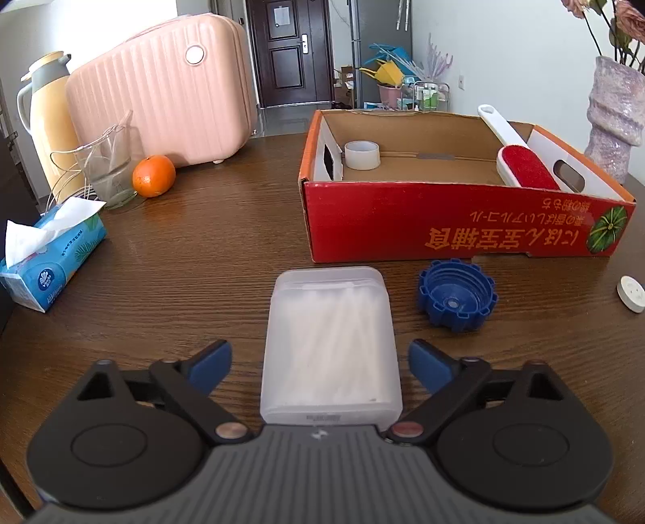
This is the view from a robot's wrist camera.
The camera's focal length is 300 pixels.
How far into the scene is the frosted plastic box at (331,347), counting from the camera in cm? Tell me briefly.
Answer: That's 13.7 centimeters.
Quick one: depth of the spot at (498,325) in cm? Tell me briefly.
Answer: Maybe 17.9 centimeters.
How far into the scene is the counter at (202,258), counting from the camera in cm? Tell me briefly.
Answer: It's roughly 25.7 centimeters from the lens.
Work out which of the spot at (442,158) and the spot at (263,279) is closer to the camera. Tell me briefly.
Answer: The spot at (263,279) is closest.
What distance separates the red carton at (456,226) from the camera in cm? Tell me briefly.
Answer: Around 20.5 centimeters.
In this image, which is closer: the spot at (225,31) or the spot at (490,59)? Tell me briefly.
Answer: The spot at (225,31) sits closer.
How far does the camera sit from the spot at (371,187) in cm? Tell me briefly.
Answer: About 18.6 centimeters from the camera.
